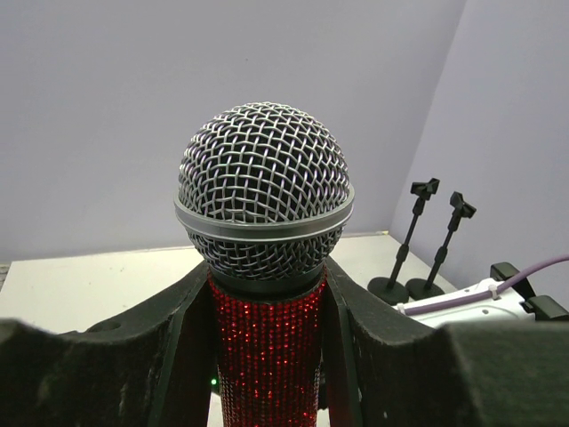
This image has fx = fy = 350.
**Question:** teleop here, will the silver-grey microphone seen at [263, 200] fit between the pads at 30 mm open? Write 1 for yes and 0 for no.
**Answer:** 0

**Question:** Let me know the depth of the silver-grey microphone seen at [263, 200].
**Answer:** That's 8.3 cm.

